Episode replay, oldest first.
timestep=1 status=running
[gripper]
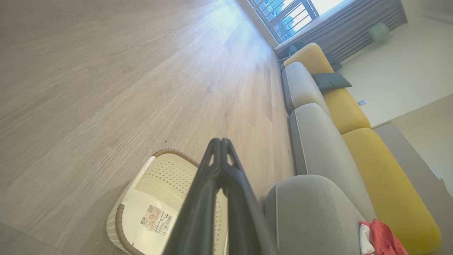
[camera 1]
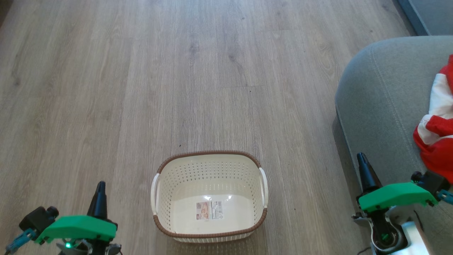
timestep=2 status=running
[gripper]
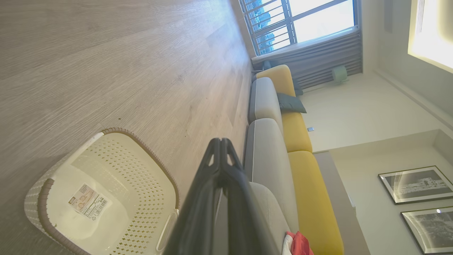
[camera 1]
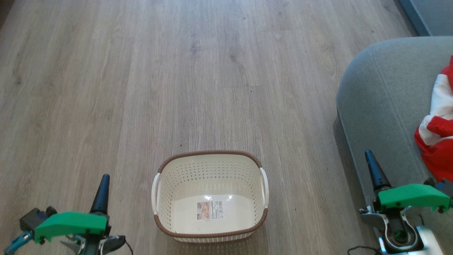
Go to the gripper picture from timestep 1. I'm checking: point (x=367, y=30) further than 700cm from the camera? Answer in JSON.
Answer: {"value": false}
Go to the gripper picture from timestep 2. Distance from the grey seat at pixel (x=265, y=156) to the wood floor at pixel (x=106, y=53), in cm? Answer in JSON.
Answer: {"value_cm": 131.3}
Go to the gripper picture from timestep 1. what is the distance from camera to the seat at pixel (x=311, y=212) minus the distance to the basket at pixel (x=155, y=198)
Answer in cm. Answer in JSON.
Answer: {"value_cm": 13.0}
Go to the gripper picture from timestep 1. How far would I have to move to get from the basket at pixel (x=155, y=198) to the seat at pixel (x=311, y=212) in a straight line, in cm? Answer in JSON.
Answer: {"value_cm": 54.6}
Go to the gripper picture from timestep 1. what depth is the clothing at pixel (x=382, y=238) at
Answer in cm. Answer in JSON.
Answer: {"value_cm": 55.1}
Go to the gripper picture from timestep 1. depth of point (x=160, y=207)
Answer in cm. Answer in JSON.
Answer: {"value_cm": 49.3}
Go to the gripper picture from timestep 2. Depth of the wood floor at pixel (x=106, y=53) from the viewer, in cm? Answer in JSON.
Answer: {"value_cm": 57.3}
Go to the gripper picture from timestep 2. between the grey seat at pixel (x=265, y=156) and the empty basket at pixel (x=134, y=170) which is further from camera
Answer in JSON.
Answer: {"value": "grey seat"}
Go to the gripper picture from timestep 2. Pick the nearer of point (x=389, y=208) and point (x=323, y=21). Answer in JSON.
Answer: {"value": "point (x=389, y=208)"}
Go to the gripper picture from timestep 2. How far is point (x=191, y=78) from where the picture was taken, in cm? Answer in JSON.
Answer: {"value_cm": 107.8}
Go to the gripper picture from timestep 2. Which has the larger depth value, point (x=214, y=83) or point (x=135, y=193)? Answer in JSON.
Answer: {"value": "point (x=214, y=83)"}
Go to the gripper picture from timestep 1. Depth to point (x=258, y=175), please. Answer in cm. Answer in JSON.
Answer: {"value_cm": 96.1}
